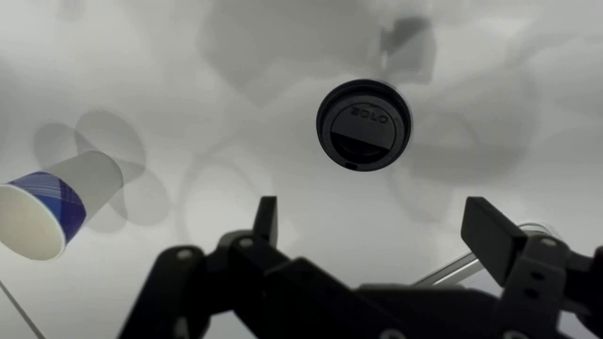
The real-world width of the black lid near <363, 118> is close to 0.079 m.
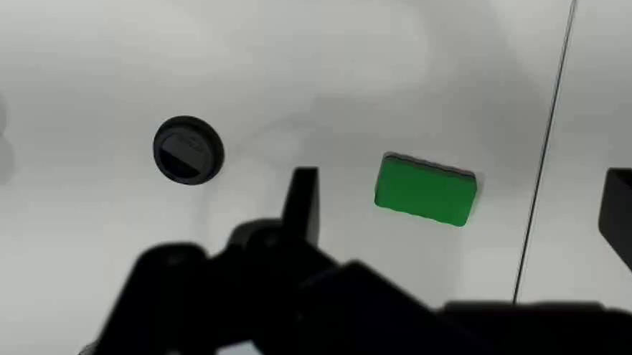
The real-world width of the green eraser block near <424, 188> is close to 0.061 m.
